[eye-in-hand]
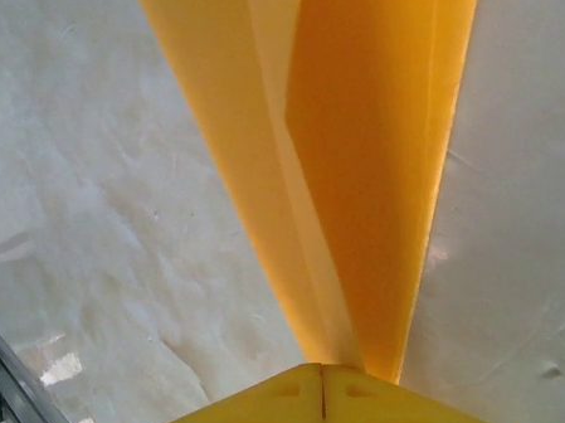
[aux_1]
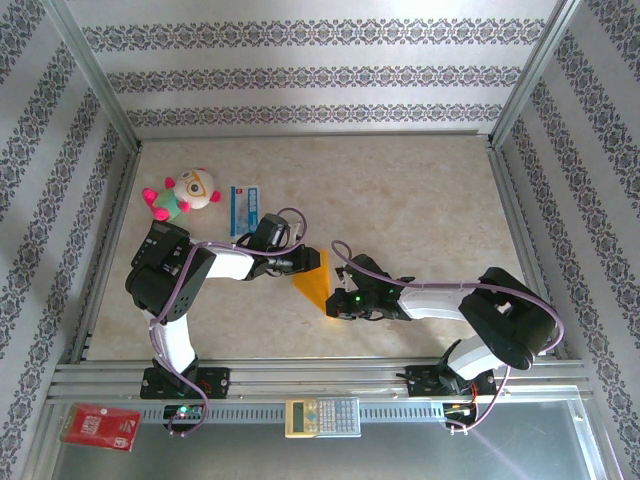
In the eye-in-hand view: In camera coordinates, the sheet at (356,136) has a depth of eight centimetres.
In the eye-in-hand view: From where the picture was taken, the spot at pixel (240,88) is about ten centimetres away.
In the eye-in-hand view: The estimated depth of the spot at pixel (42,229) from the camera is twenty centimetres.
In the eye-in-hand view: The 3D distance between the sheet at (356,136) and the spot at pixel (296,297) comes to four centimetres.
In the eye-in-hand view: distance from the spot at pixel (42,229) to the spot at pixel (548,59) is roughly nineteen centimetres
